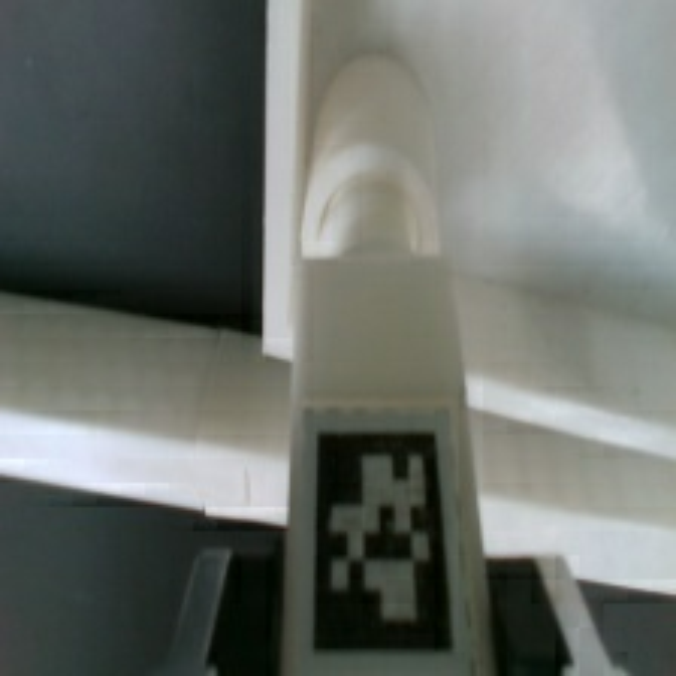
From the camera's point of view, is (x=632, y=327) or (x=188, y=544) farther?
(x=188, y=544)

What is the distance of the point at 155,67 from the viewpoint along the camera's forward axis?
131 mm

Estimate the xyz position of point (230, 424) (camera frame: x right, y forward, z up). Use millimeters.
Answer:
(-36, 151, -16)

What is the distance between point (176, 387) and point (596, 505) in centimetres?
13.3

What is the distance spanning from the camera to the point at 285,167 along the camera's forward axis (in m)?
0.11

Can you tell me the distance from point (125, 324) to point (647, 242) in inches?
6.50

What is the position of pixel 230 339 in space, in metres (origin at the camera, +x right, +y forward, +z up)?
(-0.039, 0.166, -0.001)

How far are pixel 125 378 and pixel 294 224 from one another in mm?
75

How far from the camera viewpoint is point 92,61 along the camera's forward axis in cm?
13.2

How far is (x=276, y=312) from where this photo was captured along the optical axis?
0.415 feet

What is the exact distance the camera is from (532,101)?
12.3 cm

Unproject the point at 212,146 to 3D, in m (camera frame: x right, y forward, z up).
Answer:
(-0.038, 0.139, 0.031)

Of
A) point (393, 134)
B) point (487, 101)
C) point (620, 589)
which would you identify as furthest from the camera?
point (620, 589)

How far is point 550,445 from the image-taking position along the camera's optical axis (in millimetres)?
148

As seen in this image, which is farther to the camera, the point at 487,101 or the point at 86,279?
the point at 86,279

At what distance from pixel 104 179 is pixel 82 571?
0.481ft

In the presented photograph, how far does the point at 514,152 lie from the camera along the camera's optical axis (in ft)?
0.42

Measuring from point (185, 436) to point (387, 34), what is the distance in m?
0.09

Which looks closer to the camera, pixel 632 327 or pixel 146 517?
pixel 632 327

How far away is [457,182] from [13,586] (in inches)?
10.24

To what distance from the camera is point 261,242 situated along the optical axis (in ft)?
0.50

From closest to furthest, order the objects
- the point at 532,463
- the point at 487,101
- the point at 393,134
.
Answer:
the point at 393,134
the point at 487,101
the point at 532,463

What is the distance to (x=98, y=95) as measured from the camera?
0.445ft
